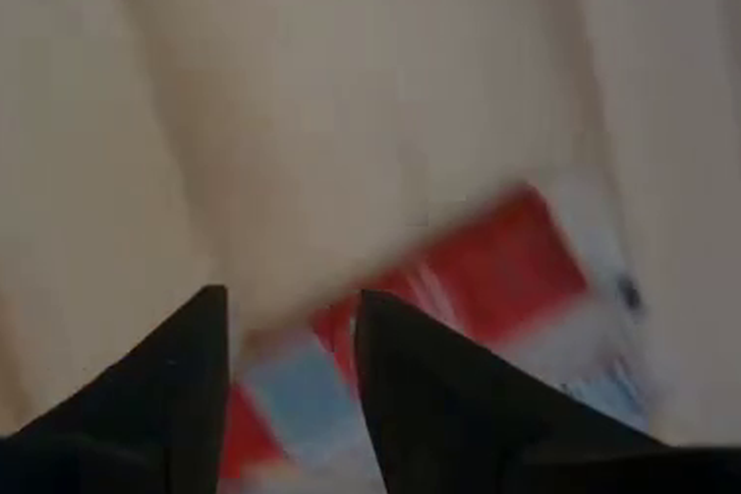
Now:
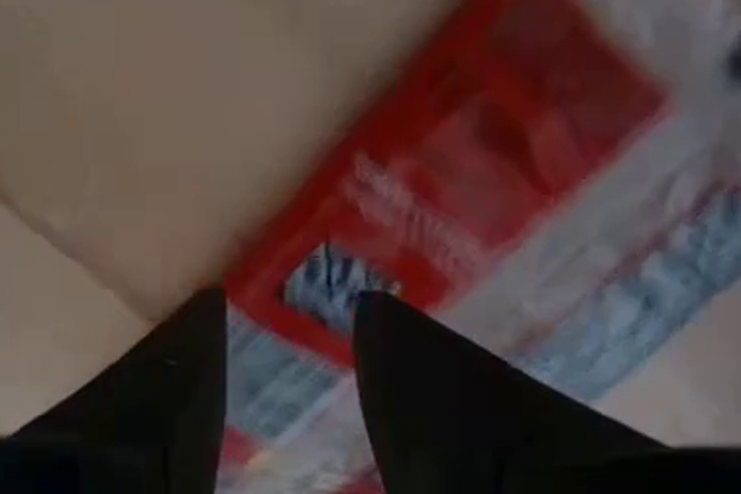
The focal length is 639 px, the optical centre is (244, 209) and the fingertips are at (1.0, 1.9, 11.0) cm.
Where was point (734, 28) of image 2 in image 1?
[620, 265]
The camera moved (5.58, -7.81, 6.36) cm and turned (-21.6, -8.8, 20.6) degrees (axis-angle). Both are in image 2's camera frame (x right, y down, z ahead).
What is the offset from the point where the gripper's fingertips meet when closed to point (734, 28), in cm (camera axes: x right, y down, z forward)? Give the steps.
In image 1: (620, 265)
Lens distortion: small
With the camera's turn undone = (620, 265) rotated by (21.6, 8.8, -20.6) degrees = (754, -175)
Disparity in y = -175 - 28 = -203 px
Pixels from centre = -175 - 209 = -384 px
Depth = (focal length * move down - pixels from centre * move ahead) / disparity = (639 * (-7.81) - (-384) * 6.36) / (-203) = (-4990.59 - (-2442.24)) / (-203) = -2548.35 / (-203) = 12.6 cm
Right of the camera = (x - centre x) * depth / focal length = (734 - 244) * 12.6 / 639 = 9.7 cm
Down from the camera = (y - centre y) * depth / focal length = (28 - 209) * 12.6 / 639 = -3.6 cm
Offset = (right, down, depth) - fingertips = (9.7, -3.6, 12.6) - (1.0, 1.9, 11.0) = (8.7, -5.5, 1.6) cm
Between the fingers? no
